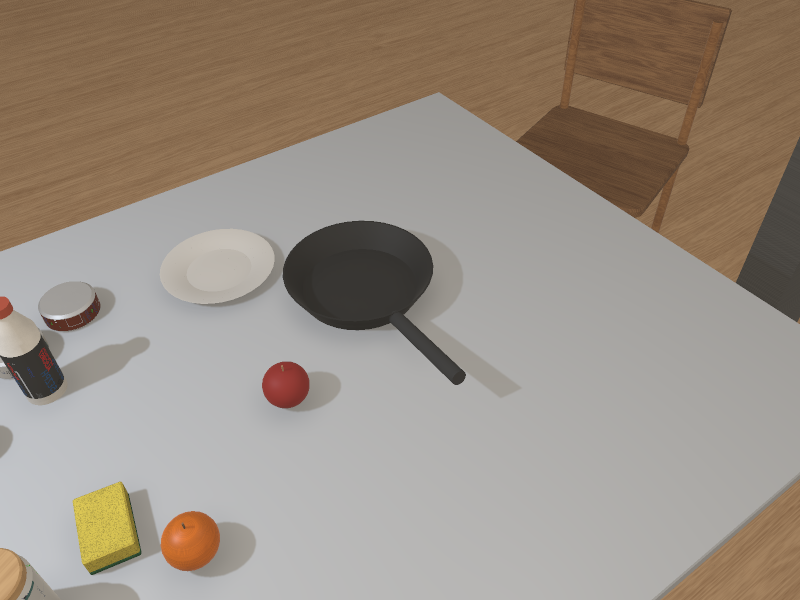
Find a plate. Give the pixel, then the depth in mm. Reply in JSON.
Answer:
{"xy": [217, 266], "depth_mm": 1175}

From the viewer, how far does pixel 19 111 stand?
124.97 inches

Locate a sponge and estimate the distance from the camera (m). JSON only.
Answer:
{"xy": [106, 528], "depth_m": 0.807}

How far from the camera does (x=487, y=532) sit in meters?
0.828

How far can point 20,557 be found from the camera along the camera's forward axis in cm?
71.4

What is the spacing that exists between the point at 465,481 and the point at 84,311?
0.636 m

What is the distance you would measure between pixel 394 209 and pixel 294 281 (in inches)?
10.68

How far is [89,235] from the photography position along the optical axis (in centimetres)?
124.7

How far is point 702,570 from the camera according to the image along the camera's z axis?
159.6 centimetres

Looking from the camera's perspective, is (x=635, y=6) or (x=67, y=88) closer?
(x=635, y=6)

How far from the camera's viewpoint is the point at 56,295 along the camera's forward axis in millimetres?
1085

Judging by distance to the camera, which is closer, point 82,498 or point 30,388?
point 82,498

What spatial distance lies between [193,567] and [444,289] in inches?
22.22

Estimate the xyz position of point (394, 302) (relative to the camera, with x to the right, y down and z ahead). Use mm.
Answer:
(-9, 4, 1105)

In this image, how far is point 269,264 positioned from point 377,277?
0.599 ft

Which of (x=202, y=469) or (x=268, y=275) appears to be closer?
(x=202, y=469)

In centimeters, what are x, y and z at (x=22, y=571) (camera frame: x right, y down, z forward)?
(-37.4, 26.9, 68.7)

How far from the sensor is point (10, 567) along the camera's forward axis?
2.256ft

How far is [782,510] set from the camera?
169.9 centimetres
